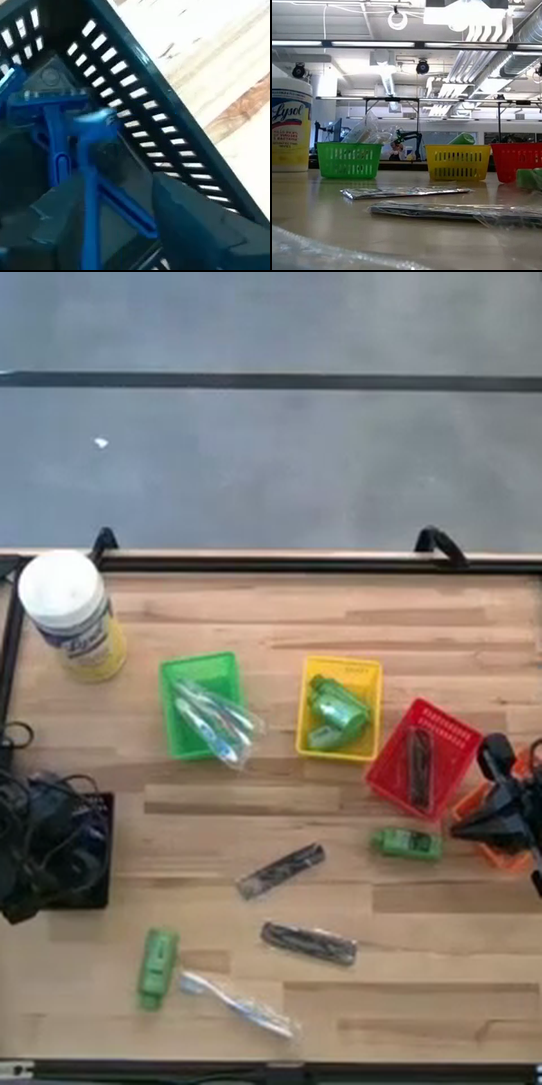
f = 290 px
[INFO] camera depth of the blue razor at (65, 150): 5.0 inches
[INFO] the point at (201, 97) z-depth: 7.5 inches
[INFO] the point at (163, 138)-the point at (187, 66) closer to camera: the point at (163, 138)
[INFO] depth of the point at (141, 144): 6.2 inches
